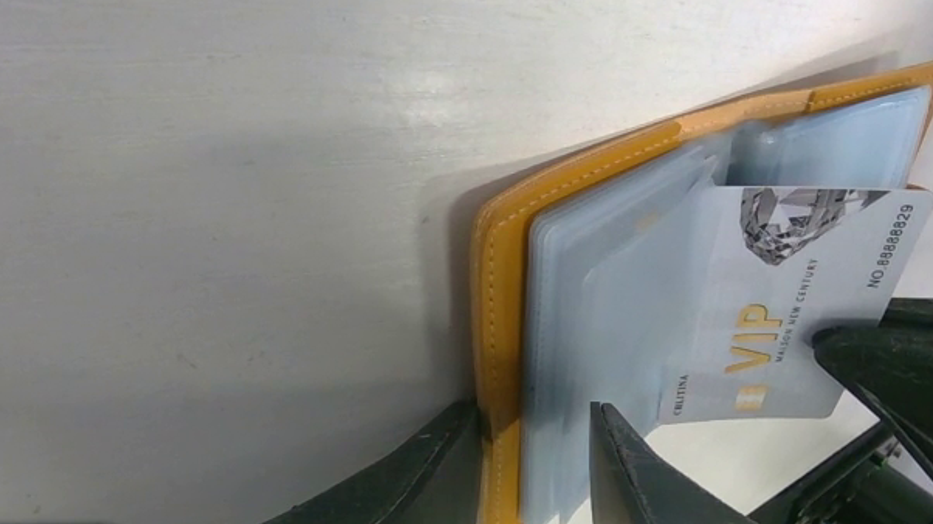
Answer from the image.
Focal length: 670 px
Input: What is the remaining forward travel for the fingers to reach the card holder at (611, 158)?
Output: about 29 mm
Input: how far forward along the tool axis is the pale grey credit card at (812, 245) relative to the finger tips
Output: about 39 mm
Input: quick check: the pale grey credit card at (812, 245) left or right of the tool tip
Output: right
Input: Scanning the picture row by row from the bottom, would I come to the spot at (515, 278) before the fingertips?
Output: no
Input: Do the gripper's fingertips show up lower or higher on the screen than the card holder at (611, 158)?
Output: lower
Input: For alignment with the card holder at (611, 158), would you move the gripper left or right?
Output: right
